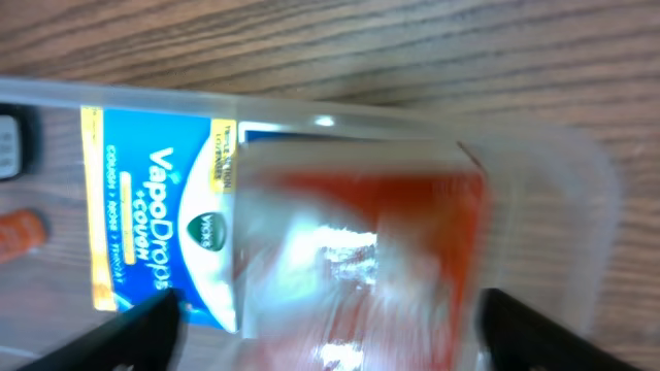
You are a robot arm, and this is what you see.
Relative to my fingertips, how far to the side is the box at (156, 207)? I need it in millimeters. I'd say 81 millimeters to the left.
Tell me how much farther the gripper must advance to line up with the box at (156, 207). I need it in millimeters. Approx. 67 millimeters.
